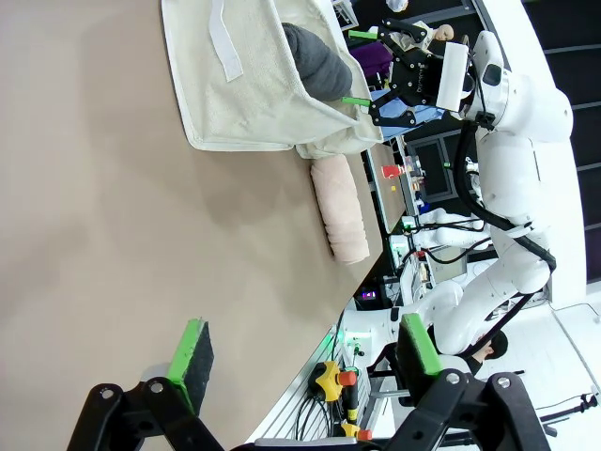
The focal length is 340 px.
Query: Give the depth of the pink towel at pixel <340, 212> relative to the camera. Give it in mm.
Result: 643 millimetres.
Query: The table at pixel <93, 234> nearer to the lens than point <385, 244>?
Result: Yes.
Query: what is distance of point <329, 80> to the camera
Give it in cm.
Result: 42.2 centimetres.
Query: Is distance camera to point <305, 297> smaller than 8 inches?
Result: No.
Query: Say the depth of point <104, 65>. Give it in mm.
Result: 248 millimetres.
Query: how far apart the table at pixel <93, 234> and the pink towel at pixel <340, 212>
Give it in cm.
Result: 48.1 centimetres.
